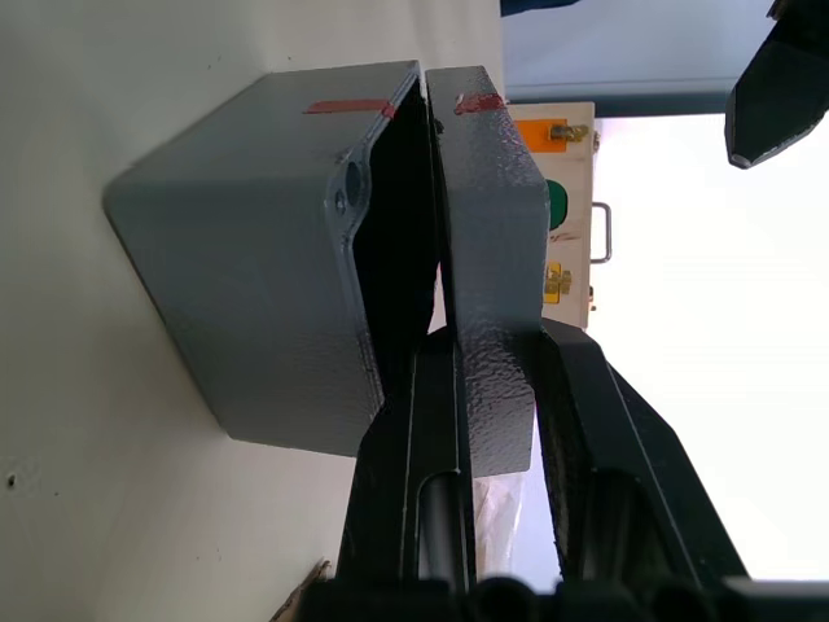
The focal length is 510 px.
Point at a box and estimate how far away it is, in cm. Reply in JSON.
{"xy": [259, 259], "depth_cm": 8.2}
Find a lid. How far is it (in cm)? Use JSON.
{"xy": [491, 232], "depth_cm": 8.3}
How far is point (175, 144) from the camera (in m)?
0.091
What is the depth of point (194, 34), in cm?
10.1
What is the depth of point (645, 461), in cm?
6.3
